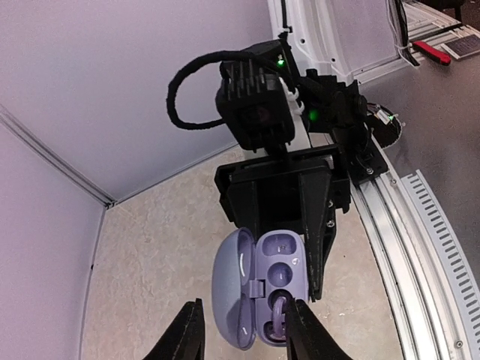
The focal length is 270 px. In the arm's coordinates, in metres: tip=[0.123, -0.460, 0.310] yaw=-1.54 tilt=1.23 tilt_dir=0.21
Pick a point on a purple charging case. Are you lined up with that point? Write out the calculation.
Purple charging case: at (252, 274)
Spot straight below the gripper: (274, 323)
Gap right in the picture ≈ -0.008 m
Gap up in the picture ≈ 0.026 m
Picture right, in the arm's axes = (cos(yaw), sin(yaw)) = (cos(-1.54), sin(-1.54)) = (0.031, -1.000)
Picture up, in the arm's axes = (-sin(yaw), cos(yaw)) = (1.000, 0.031)
Move = gap right × picture right + gap up × picture up = -0.008 × (0.031, -1.000) + 0.026 × (1.000, 0.031) = (0.026, 0.009) m
New position = tip + move = (0.123, -0.460) + (0.026, 0.009) = (0.149, -0.451) m
Distance to move = √(0.026² + 0.009²) = 0.028 m
Lined up (within 0.02 m)? 0.028 ≥ 0.02, so no
